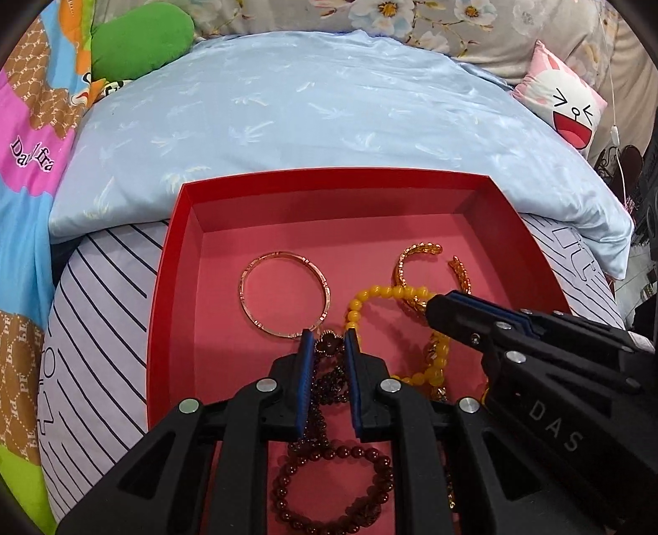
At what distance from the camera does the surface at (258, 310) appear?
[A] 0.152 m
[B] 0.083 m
A
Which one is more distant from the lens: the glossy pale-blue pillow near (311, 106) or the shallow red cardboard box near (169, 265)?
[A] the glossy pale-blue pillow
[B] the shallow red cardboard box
A
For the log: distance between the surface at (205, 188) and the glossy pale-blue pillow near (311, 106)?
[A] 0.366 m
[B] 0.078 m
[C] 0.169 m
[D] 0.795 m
C
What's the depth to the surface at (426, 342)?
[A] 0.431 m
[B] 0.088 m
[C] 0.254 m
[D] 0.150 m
D
